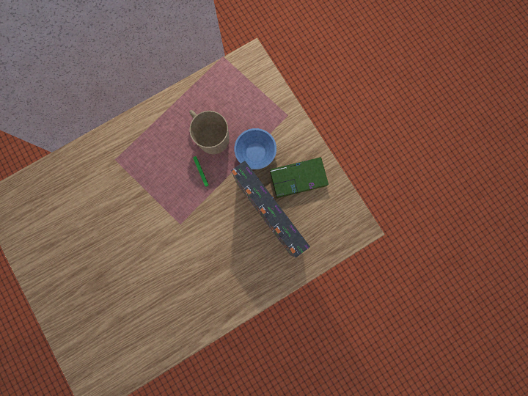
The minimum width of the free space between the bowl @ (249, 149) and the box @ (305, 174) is 0.5 inches.
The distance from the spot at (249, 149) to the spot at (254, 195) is 8.6 inches.
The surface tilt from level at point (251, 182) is 0 degrees.
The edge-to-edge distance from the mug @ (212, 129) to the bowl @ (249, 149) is 0.8 inches.
